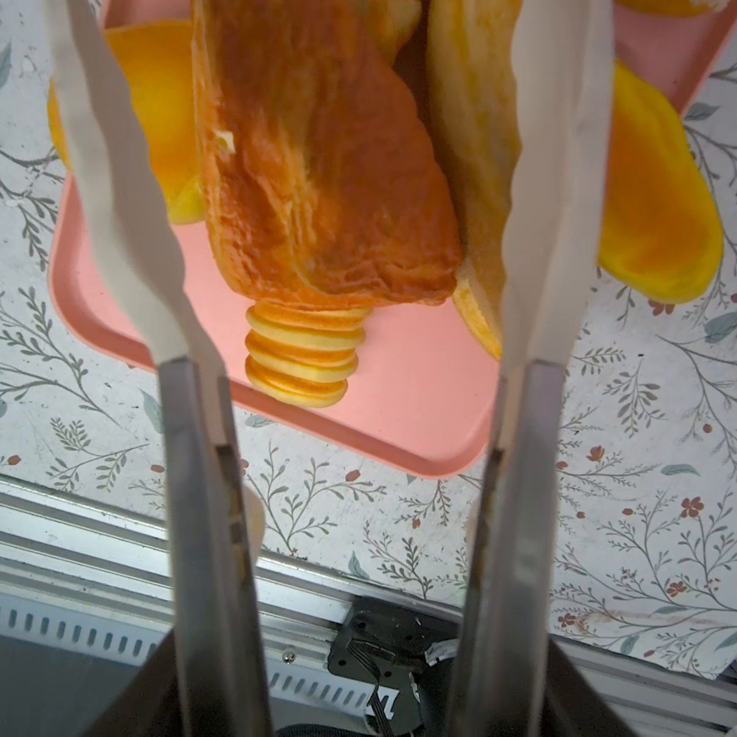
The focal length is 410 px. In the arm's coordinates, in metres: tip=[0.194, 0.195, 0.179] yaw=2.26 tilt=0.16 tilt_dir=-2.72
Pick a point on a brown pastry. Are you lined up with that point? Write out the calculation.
Brown pastry: at (322, 179)
Going straight down, the gripper lands at: (343, 381)
Offset right in the picture ≈ -0.008 m
Offset up in the picture ≈ 0.088 m
Picture right, in the arm's axes = (cos(yaw), sin(yaw)) = (cos(2.26), sin(2.26)) = (-0.636, 0.772)
Picture up, in the arm's axes = (-sin(yaw), cos(yaw)) = (-0.772, -0.636)
Move = offset right × picture right + offset up × picture up = -0.008 × (-0.636, 0.772) + 0.088 × (-0.772, -0.636) = (-0.063, -0.062) m
Goal = tip + move = (0.194, 0.195) + (-0.063, -0.062) = (0.131, 0.133) m
Length of the move = √((-0.063)² + (-0.062)²) = 0.088 m
Lined up (within 0.02 m)? 0.088 ≥ 0.02, so no
